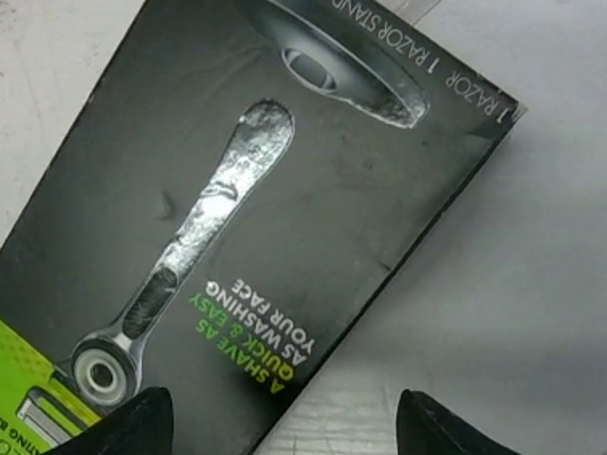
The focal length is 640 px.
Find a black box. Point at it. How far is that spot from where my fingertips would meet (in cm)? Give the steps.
Where the fingertips would meet: at (272, 394), depth ≈ 14.9 cm
Black box: at (272, 139), depth ≈ 16.4 cm
Forward = object depth − fingertip depth = 16.4 − 14.9 = 1.5 cm
Right of the fingertips ≈ 0.0 cm
Down from the fingertips ≈ -6.4 cm
Distance = √(forward² + right² + down²) = √(1.5² + 0.0² + (-6.4)²) = 6.6 cm
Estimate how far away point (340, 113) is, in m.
0.160
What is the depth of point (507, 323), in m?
0.208
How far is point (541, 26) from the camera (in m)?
0.195
